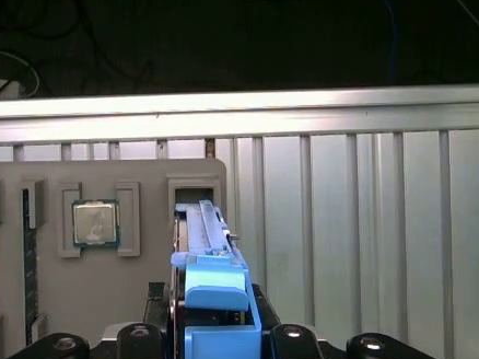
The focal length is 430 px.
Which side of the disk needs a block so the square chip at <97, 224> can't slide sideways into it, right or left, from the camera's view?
Left.
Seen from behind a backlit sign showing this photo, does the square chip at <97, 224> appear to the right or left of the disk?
Right.
